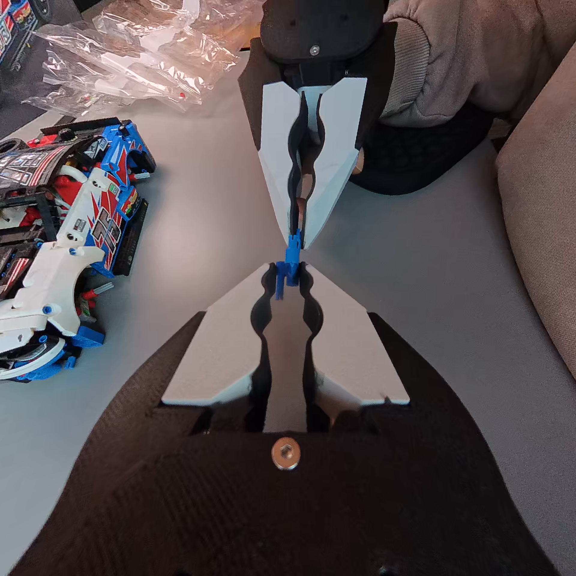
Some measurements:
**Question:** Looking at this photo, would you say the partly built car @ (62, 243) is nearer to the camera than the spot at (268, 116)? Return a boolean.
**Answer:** false

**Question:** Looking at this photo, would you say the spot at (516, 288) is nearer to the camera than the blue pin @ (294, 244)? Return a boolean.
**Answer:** false

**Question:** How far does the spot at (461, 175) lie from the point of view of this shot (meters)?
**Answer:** about 0.241m

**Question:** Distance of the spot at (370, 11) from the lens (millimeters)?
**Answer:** about 136mm

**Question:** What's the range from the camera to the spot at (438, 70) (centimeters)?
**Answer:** about 21.5cm

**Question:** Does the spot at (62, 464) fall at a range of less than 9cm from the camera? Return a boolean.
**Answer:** false

